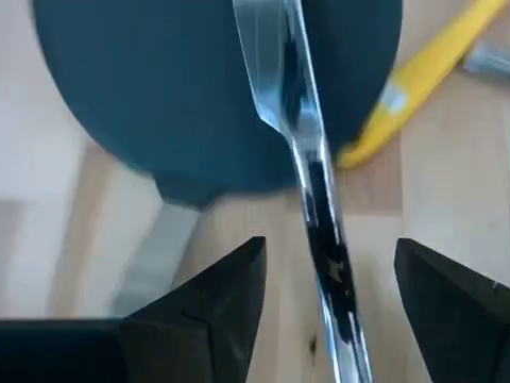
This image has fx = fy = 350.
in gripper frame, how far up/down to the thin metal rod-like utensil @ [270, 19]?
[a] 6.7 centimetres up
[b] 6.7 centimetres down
a
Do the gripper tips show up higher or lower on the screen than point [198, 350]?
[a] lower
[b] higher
b
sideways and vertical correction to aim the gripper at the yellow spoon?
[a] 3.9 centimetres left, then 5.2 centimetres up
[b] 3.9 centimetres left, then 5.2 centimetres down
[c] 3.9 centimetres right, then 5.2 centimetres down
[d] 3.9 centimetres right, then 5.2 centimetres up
d
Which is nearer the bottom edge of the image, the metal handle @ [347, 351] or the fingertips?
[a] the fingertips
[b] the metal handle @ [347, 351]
b
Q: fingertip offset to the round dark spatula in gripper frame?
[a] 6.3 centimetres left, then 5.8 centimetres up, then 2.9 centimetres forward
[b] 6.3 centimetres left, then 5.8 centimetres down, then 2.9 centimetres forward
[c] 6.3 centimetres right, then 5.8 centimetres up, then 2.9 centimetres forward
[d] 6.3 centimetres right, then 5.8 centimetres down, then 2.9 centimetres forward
a
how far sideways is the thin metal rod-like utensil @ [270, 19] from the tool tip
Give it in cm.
1.9 centimetres left
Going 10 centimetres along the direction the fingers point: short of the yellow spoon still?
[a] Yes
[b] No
b
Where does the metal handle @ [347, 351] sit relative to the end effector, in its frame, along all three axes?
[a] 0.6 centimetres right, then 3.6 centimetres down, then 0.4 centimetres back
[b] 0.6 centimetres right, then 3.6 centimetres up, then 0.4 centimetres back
a
